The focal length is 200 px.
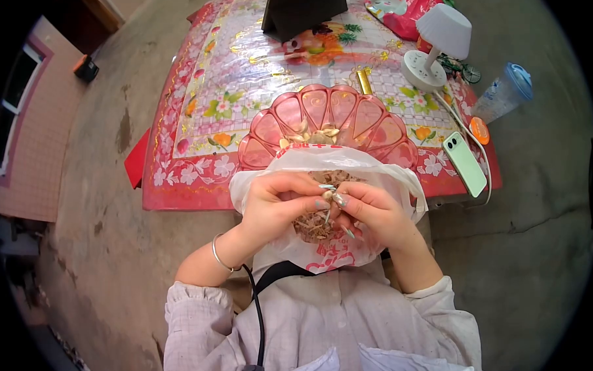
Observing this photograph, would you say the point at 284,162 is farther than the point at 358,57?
No

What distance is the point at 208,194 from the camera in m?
0.400

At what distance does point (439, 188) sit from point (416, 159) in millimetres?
151

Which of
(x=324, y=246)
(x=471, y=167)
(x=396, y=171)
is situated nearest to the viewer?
(x=396, y=171)

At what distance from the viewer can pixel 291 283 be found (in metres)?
0.344

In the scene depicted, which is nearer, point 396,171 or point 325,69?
point 396,171

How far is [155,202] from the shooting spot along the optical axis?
40.7 centimetres

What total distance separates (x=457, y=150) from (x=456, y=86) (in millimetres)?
231

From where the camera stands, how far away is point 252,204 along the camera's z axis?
0.707ft

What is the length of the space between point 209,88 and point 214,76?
1.63 inches

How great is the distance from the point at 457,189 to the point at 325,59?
445 mm

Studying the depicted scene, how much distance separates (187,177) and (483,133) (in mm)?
737

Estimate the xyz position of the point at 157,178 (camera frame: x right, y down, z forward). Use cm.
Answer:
(-34.6, -1.8, 41.8)

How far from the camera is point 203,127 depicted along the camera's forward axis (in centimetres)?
43.1

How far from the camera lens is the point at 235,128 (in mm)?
420

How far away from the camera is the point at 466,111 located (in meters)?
0.376

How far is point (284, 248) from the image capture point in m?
0.259

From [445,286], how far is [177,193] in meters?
0.574

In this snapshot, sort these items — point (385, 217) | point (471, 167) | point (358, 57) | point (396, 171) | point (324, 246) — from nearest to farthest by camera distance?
point (385, 217) → point (396, 171) → point (324, 246) → point (471, 167) → point (358, 57)

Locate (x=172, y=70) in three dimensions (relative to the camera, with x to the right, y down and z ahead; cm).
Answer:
(-40.7, -37.6, 49.0)

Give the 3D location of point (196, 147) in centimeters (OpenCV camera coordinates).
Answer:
(-23.1, -8.7, 42.2)

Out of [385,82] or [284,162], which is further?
[385,82]

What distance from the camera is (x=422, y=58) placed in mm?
383
